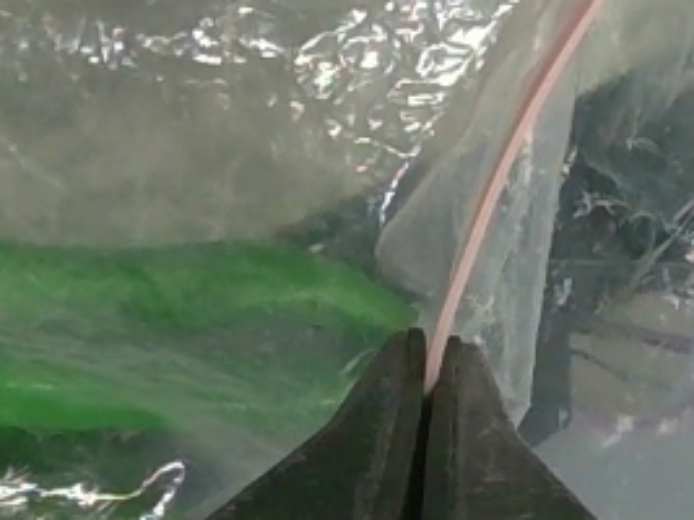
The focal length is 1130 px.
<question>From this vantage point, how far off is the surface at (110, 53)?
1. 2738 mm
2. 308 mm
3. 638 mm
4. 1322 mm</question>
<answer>2</answer>
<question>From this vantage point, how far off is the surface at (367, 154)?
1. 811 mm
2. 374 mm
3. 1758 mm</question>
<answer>2</answer>
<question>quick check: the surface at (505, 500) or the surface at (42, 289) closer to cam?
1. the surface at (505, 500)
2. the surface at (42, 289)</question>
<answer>1</answer>
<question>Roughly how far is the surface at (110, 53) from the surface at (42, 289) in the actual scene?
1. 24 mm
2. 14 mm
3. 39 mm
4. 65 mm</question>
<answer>4</answer>
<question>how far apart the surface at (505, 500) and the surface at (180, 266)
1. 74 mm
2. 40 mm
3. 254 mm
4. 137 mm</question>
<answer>3</answer>
